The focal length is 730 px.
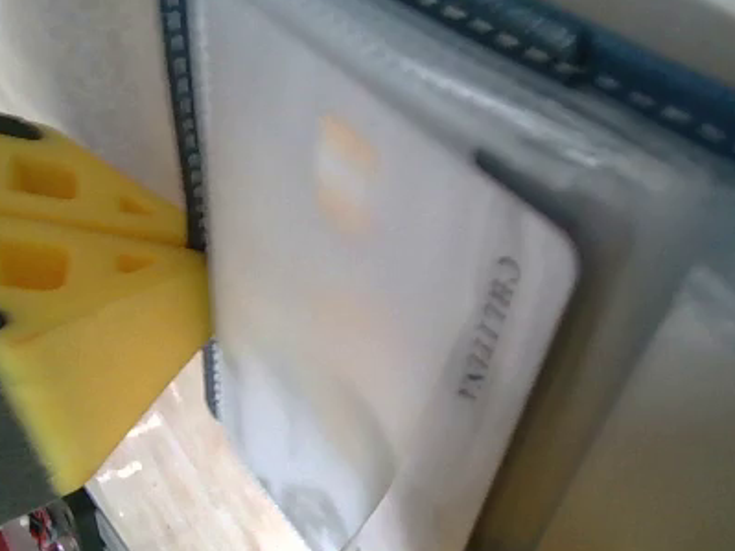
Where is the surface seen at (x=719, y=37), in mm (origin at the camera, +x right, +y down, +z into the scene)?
(26, -18, 53)

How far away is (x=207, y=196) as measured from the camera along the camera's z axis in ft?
0.342

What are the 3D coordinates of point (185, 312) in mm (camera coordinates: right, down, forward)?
(-29, 6, 116)

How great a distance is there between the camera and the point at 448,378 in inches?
2.86

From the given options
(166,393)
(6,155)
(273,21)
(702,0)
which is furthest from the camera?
(166,393)

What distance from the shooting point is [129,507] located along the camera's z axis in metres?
0.274

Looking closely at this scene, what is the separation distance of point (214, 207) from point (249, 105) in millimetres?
21

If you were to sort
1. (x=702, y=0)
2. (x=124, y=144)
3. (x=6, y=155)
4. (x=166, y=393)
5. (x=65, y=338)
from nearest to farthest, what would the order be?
1. (x=702, y=0)
2. (x=65, y=338)
3. (x=6, y=155)
4. (x=124, y=144)
5. (x=166, y=393)

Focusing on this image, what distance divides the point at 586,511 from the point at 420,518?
0.022 meters

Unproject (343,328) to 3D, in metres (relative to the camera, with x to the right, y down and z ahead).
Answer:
(-0.003, 0.006, 0.087)

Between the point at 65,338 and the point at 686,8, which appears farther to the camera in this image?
the point at 65,338

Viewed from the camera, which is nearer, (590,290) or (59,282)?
(590,290)

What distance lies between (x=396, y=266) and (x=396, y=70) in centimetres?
1.9

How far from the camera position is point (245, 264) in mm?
102

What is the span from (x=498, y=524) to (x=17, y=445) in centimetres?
6.7

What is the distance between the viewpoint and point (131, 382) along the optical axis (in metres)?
0.112

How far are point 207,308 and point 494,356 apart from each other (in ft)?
0.221

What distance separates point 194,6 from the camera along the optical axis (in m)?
0.088

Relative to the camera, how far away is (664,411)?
0.063m

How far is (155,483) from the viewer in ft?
0.762

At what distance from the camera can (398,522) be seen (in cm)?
9.2

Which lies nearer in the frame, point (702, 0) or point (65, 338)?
point (702, 0)
